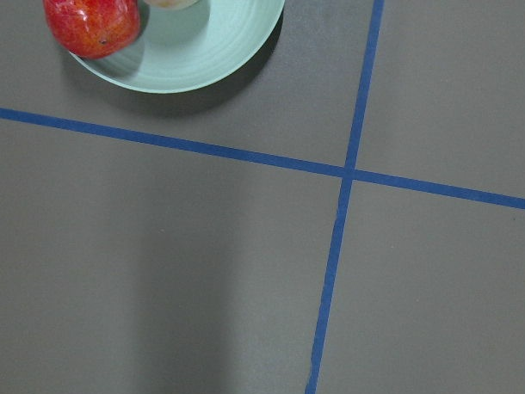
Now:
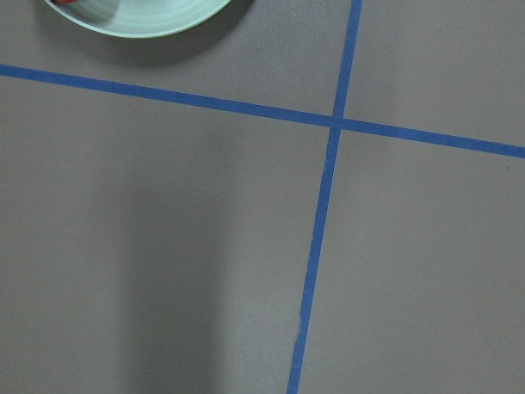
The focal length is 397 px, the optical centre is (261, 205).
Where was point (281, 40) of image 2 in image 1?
[295, 93]
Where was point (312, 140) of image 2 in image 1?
[325, 190]
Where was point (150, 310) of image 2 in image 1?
[164, 353]
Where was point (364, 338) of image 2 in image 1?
[373, 384]
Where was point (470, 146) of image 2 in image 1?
[477, 198]
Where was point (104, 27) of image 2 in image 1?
[128, 81]
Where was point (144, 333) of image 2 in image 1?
[157, 375]
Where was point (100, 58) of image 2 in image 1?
[122, 109]
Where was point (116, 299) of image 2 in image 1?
[131, 341]
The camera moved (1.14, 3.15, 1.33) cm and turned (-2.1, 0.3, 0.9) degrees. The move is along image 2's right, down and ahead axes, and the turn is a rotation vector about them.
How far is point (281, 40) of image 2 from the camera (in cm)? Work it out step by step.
Same point in image 1: (295, 93)
Lens distortion: small
Corrected for the turn = (295, 93) rotated by (2.1, -0.3, -0.9) degrees = (291, 77)
Disparity in y = 77 - 40 = 37 px
Pixels from centre = 77 - 205 = -128 px
Depth = (focal length · move down - pixels from centre · move ahead) / disparity = (397 · 3.15 - (-128) · 1.33) / 37 = (1250.55 - (-170.24)) / 37 = 1420.79 / 37 = 38.4 cm
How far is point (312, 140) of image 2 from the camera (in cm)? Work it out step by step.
Same point in image 1: (325, 190)
Lens distortion: small
Corrected for the turn = (325, 190) rotated by (2.1, -0.3, -0.9) degrees = (323, 174)
Disparity in y = 174 - 140 = 34 px
Pixels from centre = 174 - 205 = -31 px
Depth = (focal length · move down - pixels from centre · move ahead) / disparity = (397 · 3.15 - (-31) · 1.33) / 34 = (1250.55 - (-41.23)) / 34 = 1291.78 / 34 = 38.0 cm
